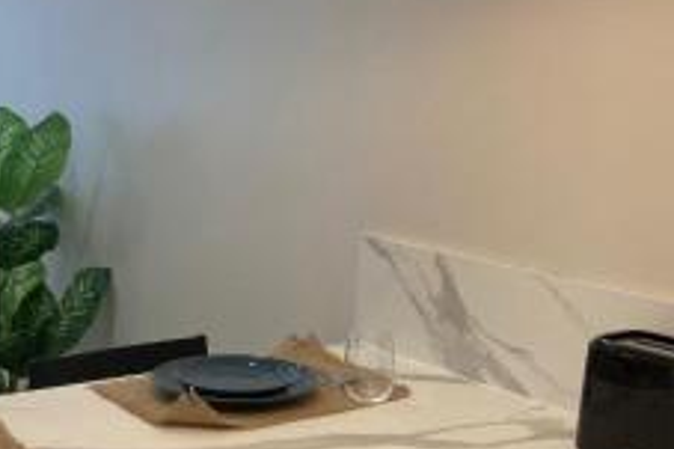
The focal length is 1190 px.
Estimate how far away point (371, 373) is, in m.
1.90
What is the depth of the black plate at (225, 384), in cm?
184.7
